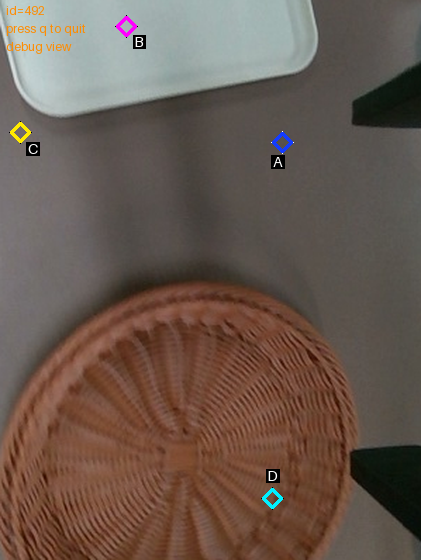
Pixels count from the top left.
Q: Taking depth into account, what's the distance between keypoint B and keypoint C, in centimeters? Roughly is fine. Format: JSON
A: {"result_cm": 12}
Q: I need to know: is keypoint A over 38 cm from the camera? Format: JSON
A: {"result": true}
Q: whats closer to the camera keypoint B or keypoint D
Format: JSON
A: {"result": "keypoint B"}
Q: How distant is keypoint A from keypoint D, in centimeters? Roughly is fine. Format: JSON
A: {"result_cm": 32}
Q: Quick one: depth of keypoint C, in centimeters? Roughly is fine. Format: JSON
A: {"result_cm": 40}
